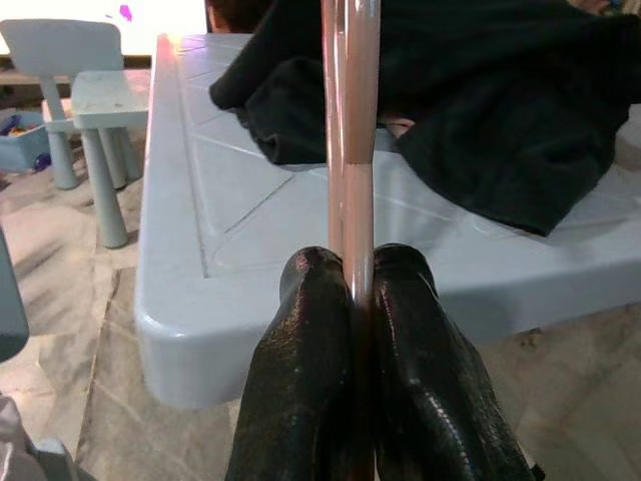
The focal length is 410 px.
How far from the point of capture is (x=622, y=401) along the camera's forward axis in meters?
0.978

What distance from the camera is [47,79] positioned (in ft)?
4.389

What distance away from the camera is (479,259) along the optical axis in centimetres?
18.7

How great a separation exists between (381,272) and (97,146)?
1.248 m

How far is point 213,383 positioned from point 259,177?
0.125 meters

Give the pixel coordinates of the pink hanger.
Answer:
[349, 150]

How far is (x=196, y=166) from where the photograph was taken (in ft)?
0.794

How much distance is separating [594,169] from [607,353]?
3.737 ft

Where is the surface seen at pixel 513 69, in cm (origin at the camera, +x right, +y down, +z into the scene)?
(11.4, -10.2, 24.4)

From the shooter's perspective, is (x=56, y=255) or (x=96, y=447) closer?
(x=96, y=447)

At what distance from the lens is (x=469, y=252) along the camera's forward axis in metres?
0.191

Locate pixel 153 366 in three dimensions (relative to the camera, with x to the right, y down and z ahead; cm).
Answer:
(-6.1, 4.6, 14.4)

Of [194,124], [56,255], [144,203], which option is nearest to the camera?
[144,203]

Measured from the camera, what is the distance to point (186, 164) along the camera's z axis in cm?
24.2

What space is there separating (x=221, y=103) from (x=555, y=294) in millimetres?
280

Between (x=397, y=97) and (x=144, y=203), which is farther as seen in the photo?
(x=397, y=97)

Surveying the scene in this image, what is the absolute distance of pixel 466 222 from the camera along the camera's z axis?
212 mm

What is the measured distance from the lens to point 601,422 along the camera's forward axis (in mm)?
926
